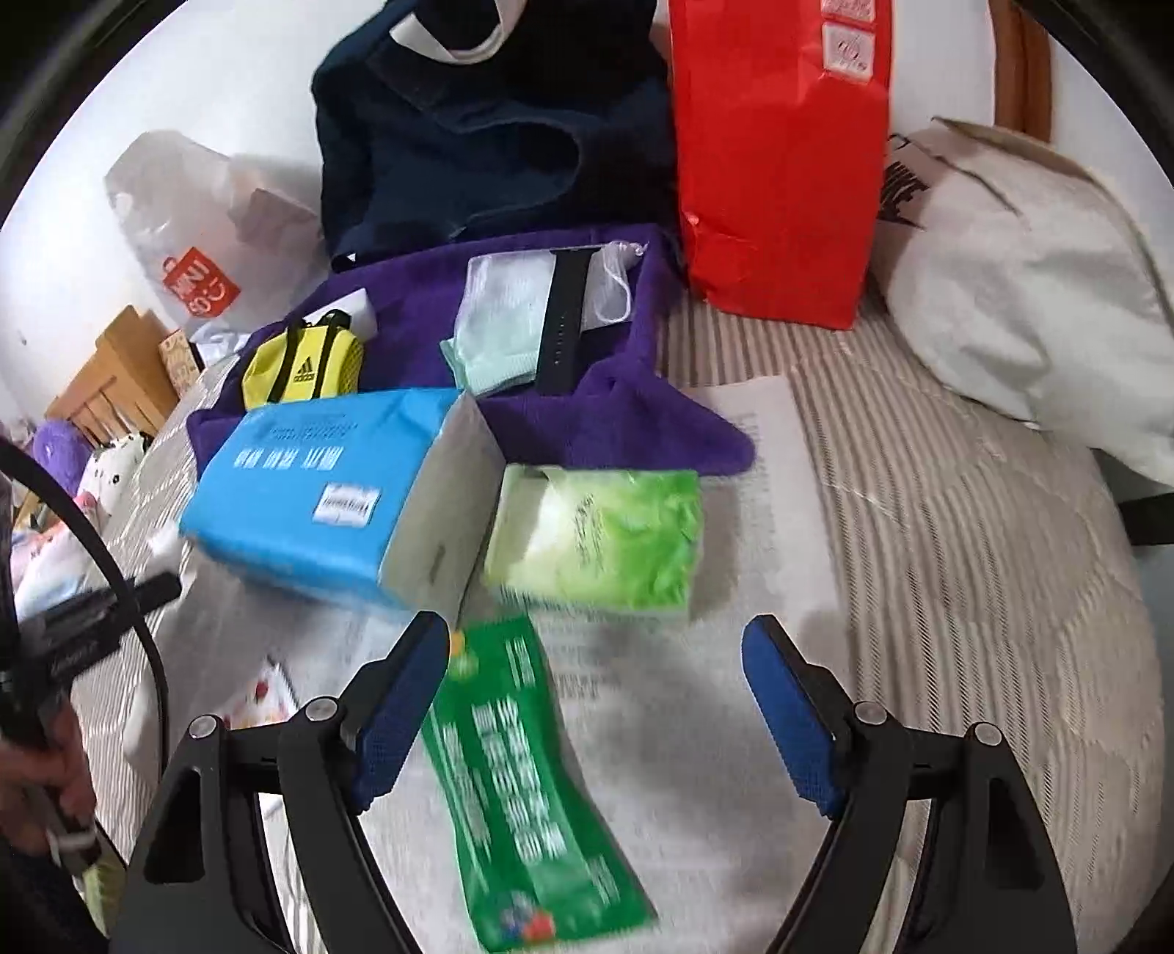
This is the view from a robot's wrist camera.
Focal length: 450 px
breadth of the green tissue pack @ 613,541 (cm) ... 7
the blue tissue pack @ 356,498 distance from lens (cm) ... 14
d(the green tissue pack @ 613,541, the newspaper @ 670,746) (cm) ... 7
